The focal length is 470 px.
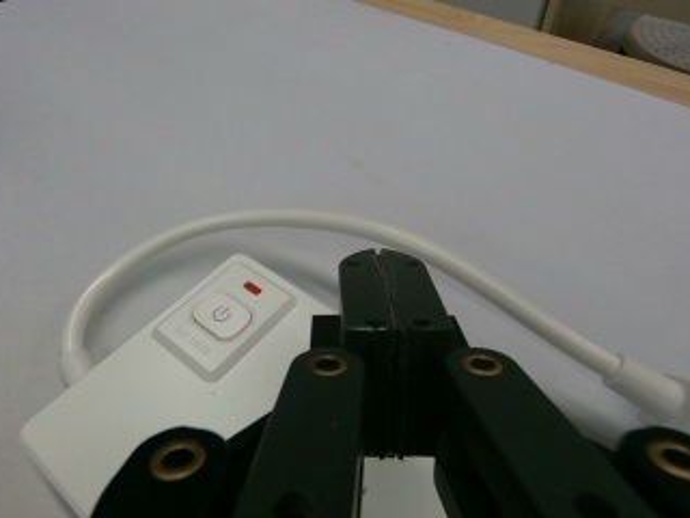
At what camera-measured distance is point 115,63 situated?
31.9cm

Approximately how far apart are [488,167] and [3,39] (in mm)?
367

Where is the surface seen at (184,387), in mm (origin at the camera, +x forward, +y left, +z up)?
(132, 46, -36)

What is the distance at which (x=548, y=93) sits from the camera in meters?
0.290

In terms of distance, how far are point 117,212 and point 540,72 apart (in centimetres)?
27.3

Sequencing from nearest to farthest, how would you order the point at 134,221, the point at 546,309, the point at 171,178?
the point at 546,309 → the point at 134,221 → the point at 171,178

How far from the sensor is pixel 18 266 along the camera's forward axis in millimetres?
194

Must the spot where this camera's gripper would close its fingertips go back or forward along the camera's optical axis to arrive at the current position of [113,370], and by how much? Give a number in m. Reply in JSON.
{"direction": "forward", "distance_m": 0.023}

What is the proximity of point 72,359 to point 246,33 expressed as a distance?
0.285 metres

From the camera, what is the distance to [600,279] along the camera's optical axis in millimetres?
191

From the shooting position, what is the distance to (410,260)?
10.2cm

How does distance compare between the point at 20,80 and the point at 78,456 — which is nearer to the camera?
the point at 78,456

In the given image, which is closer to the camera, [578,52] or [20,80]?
[20,80]

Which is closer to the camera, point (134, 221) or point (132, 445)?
point (132, 445)

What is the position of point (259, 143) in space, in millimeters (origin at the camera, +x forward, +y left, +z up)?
(255, 46, 63)

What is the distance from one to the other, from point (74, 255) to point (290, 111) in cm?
14.3

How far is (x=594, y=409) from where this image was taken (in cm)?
15.3

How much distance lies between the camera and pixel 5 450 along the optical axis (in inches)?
5.62

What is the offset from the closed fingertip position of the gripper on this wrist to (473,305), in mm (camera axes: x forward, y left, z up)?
(69, -42, -11)

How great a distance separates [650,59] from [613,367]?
1722 mm

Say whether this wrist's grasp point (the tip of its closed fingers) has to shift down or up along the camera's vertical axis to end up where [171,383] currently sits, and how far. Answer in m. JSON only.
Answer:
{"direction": "down", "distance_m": 0.029}

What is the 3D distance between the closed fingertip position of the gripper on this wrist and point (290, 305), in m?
0.045

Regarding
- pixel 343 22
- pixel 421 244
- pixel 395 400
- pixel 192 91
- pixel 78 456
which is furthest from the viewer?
pixel 343 22

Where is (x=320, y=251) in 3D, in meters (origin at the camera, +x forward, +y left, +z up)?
(0.200, 0.011, 0.003)

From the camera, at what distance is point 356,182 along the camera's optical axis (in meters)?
0.232

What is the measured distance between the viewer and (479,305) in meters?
0.181

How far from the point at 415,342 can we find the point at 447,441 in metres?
0.016
